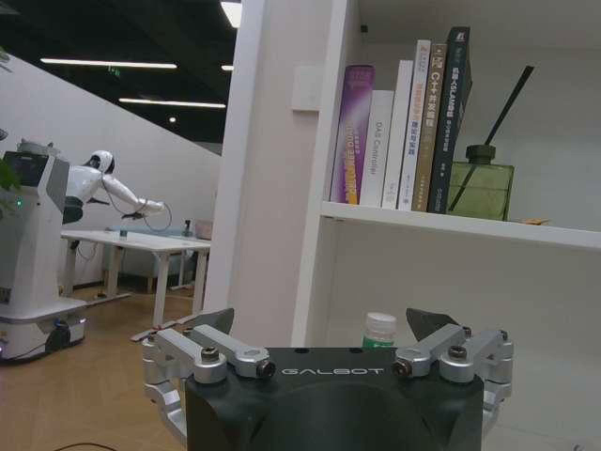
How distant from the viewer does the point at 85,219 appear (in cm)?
389.2

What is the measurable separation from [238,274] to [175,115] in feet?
21.214

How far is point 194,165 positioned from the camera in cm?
595.3

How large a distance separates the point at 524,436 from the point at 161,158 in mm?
5292

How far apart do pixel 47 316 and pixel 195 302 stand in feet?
4.563

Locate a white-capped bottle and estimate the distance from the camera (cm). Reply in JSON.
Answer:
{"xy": [380, 326], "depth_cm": 48.1}

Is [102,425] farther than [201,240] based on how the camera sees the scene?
No

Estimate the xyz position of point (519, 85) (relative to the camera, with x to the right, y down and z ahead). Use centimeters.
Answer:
(33.2, -21.8, 55.5)

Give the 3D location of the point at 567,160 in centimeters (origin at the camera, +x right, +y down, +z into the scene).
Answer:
(46.1, -11.9, 63.2)

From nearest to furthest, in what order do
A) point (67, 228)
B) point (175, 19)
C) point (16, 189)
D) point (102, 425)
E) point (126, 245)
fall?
point (102, 425), point (16, 189), point (126, 245), point (67, 228), point (175, 19)

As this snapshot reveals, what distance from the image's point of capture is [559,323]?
63.2cm

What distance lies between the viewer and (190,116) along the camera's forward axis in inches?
256.66

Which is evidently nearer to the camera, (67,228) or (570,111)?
(570,111)

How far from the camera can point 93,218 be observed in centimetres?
400.1

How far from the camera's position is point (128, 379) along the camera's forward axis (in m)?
2.211

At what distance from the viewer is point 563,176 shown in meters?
0.633

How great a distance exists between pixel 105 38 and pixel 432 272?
7.452 meters

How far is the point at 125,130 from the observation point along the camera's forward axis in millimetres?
4537
